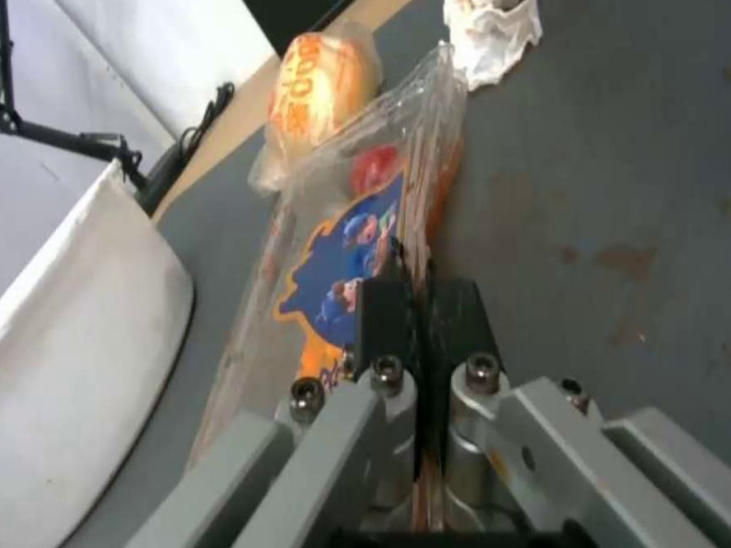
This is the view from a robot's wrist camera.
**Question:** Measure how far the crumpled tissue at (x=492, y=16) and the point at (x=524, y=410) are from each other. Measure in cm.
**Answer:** 16.3 cm

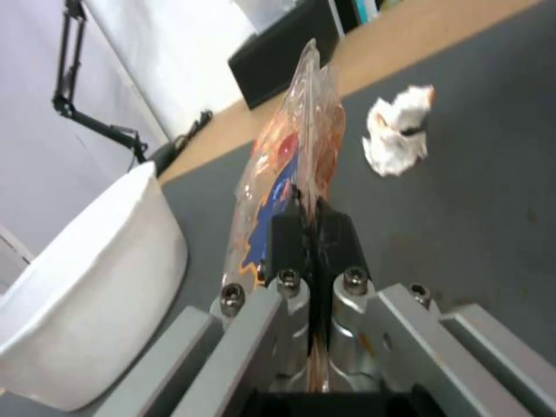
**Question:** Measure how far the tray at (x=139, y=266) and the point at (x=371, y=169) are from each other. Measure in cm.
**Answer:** 23.5 cm

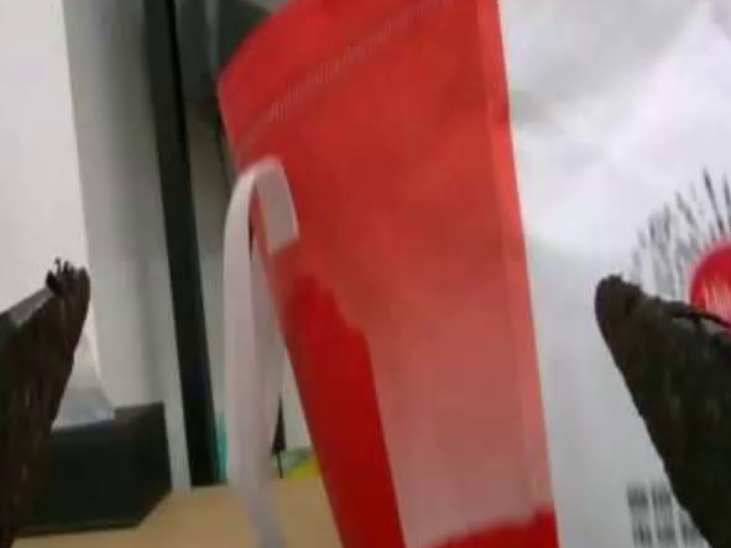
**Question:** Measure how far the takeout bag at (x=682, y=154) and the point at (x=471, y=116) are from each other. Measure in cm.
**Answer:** 5.1 cm

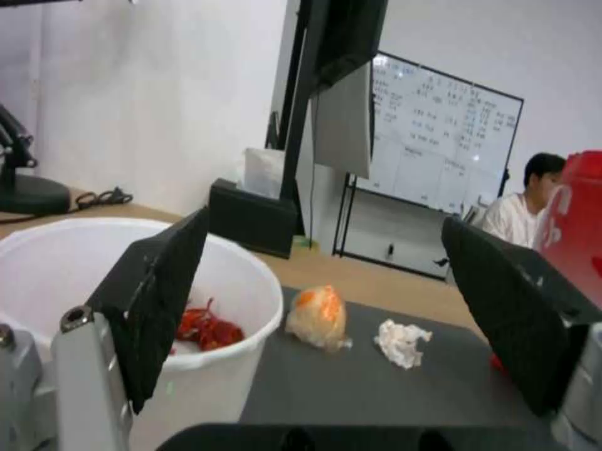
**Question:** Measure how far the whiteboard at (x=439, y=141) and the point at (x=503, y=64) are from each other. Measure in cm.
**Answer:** 80.1 cm

